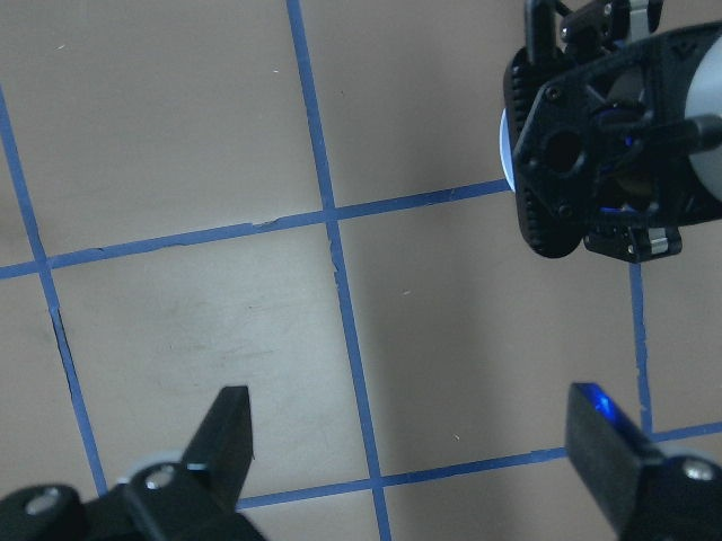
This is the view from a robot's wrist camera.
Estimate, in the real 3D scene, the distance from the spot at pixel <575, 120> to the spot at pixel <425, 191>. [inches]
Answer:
approx 8.4 in
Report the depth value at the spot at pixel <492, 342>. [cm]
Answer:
Approximately 44.3 cm.
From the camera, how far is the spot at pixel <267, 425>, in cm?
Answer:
Estimated at 45.4 cm.
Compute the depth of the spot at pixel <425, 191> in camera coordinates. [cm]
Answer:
Roughly 42.1 cm.
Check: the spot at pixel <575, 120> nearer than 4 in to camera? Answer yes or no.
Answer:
No
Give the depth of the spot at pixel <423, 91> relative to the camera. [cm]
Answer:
Approximately 40.8 cm.
